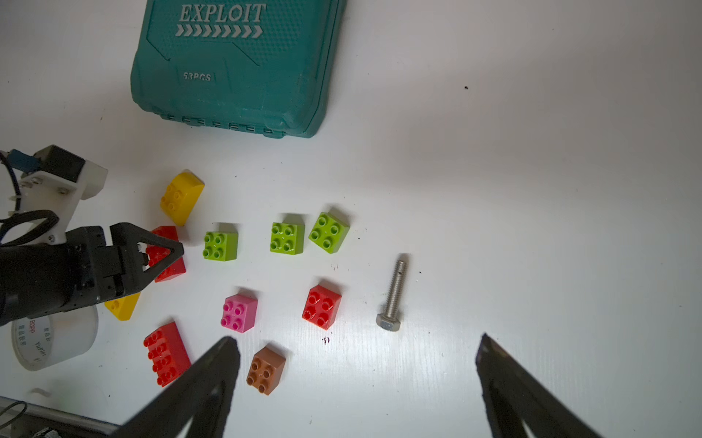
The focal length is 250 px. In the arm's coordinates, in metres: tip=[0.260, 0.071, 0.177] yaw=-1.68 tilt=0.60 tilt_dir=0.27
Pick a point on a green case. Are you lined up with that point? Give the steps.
Green case: pixel (236, 95)
Spot straight below the gripper: (396, 282)
Error right in the image: about -0.164 m
Error up in the image: about 0.181 m
Image right, in the arm's axes = (cos(yaw), sin(yaw)) = (cos(-1.68), sin(-1.68)) = (-0.109, -0.994)
Image up, in the arm's axes = (-sin(yaw), cos(yaw)) = (0.994, -0.109)
Move = error right * image right + error up * image up = -0.164 * (-0.109, -0.994) + 0.181 * (0.994, -0.109) = (0.198, 0.143) m
Target = tip + move = (0.260, 0.071) + (0.198, 0.143) = (0.458, 0.214) m
Distance to move = sqrt(0.198^2 + 0.143^2) = 0.244 m
Lined up (within 0.02 m)? 0.244 >= 0.02, so no
